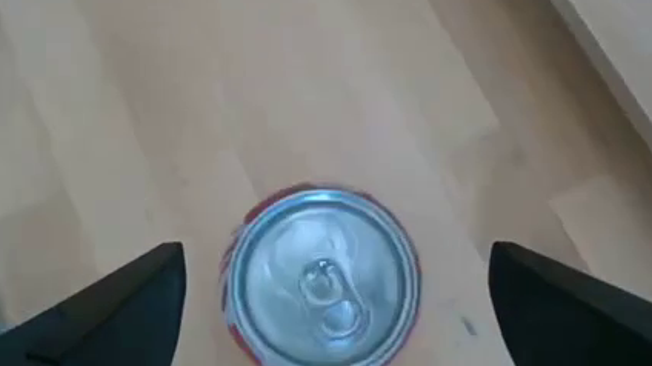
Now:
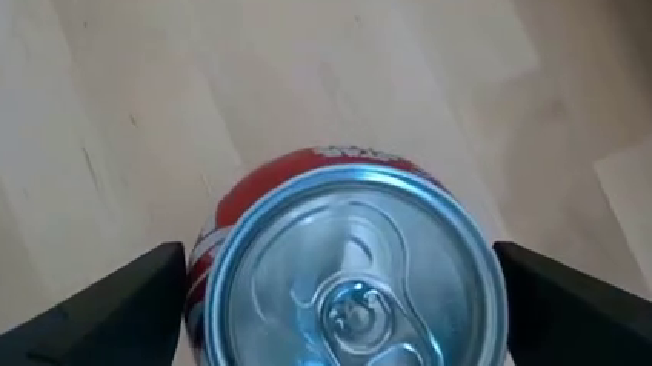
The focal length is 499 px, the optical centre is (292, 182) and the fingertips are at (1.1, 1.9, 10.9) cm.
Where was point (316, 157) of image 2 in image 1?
[293, 185]
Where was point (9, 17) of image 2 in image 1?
[92, 108]
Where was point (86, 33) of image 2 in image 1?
[147, 116]
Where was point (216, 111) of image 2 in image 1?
[241, 168]
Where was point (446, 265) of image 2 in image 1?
[379, 251]
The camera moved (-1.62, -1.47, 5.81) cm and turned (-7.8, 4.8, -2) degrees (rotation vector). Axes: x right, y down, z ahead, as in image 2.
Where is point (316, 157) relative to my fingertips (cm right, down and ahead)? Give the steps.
Match in image 1: (293, 185)
Lens distortion: small
Without the rotation = (293, 185) rotated by (7.8, -4.8, 2) degrees = (252, 116)
Parallax in x = 252 - 316 = -64 px
Pixels from centre = 252 - 292 = -40 px
Depth = (focal length * move right - pixels from centre * move ahead) / parallax = (499 * (-1.62) - (-40) * 5.81) / (-64) = (-808.38 - (-232.4)) / (-64) = -575.98 / (-64) = 9.0 cm
Right of the camera = (x - centre x) * depth / focal length = (316 - 292) * 9.0 / 499 = 0.4 cm
Down from the camera = (y - centre y) * depth / focal length = (157 - 182) * 9.0 / 499 = -0.5 cm
From the fingertips = (right, down, depth) - fingertips = (0.4, -0.5, 9.0) - (1.1, 1.9, 10.9) = (-0.7, -2.4, -1.9) cm
If I closed now, would that point be between the fingertips? no
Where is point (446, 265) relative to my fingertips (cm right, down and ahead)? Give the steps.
Match in image 1: (379, 251)
Lens distortion: small
Without the rotation = (379, 251) rotated by (7.8, -4.8, 2) degrees = (335, 184)
Parallax in x = 335 - 446 = -111 px
Pixels from centre = 335 - 292 = 43 px
Depth = (focal length * move right - pixels from centre * move ahead) / parallax = (499 * (-1.62) - 43 * 5.81) / (-111) = (-808.38 - 249.83) / (-111) = -1058.21 / (-111) = 9.5 cm
Right of the camera = (x - centre x) * depth / focal length = (446 - 292) * 9.5 / 499 = 2.9 cm
Down from the camera = (y - centre y) * depth / focal length = (265 - 182) * 9.5 / 499 = 1.6 cm
From the fingertips = (right, down, depth) - fingertips = (2.9, 1.6, 9.5) - (1.1, 1.9, 10.9) = (1.8, -0.3, -1.4) cm
If I closed now, would that point be between the fingertips? yes
